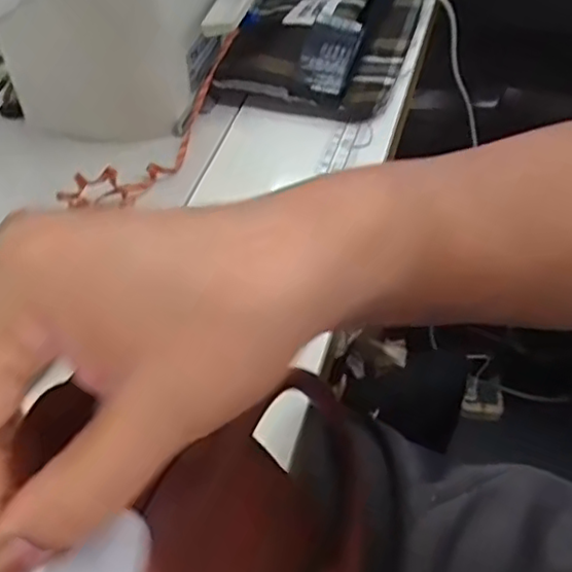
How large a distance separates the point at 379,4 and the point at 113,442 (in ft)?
1.514

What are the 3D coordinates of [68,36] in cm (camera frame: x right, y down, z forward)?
(-13.5, -15.5, 41.2)

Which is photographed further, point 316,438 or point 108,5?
point 108,5

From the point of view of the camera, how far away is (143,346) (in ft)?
0.537

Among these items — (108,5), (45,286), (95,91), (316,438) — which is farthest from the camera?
(95,91)

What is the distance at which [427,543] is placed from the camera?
0.418 metres

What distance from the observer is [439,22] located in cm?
58.0

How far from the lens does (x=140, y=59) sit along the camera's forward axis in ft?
1.367

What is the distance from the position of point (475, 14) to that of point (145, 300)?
924mm

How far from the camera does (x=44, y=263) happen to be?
15.6cm

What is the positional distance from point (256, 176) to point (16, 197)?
163mm

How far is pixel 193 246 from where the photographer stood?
169 millimetres

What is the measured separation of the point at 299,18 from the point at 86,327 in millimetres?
395

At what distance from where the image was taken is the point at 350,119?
1.467 feet

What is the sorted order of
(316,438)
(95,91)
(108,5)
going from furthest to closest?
1. (95,91)
2. (108,5)
3. (316,438)

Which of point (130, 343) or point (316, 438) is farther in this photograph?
point (316, 438)

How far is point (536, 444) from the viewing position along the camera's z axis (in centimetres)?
110.7

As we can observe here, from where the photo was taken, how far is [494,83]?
1.225 metres

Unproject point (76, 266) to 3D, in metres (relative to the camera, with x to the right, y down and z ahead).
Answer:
(-0.049, -0.004, 0.157)

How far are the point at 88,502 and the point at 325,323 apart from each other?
0.075 meters

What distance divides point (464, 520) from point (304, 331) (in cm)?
32.0

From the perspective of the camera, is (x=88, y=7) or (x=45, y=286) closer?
(x=45, y=286)

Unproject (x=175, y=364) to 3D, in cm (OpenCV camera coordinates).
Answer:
(-2.7, 1.9, 16.7)
